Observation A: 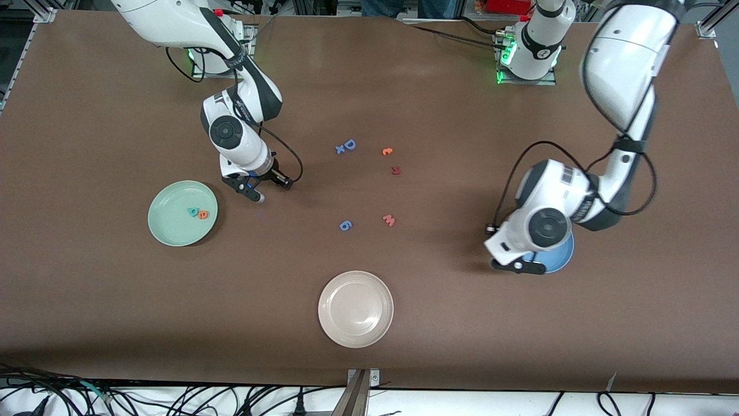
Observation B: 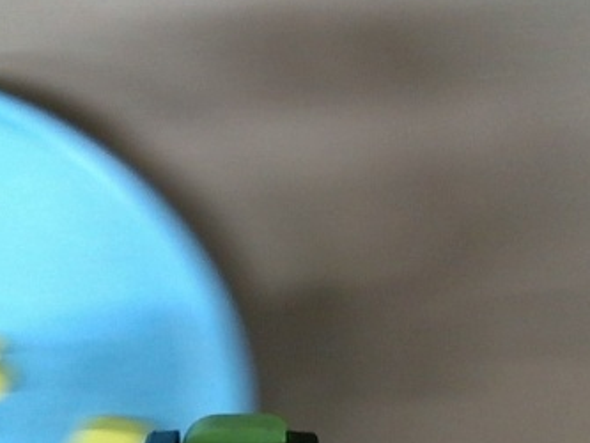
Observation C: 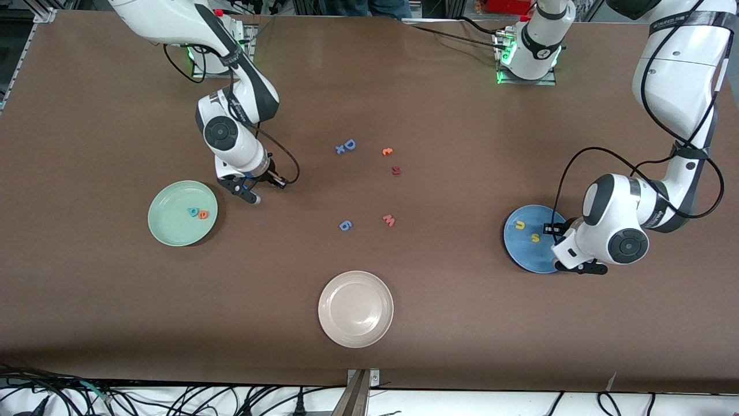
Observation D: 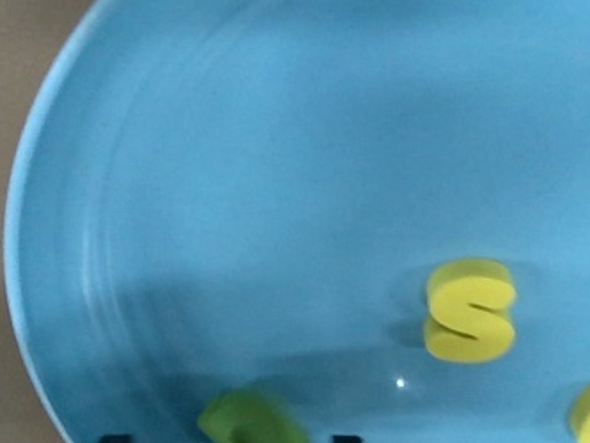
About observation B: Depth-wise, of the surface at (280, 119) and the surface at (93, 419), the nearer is the surface at (280, 119).
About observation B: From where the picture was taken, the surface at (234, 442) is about 14.5cm away.
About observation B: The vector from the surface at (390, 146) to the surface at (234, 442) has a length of 9.4cm.
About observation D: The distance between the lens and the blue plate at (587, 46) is 13.0cm.
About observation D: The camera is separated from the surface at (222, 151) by 14.1cm.
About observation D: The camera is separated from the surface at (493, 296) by 15.2cm.
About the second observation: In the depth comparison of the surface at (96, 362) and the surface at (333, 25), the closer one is the surface at (333, 25).
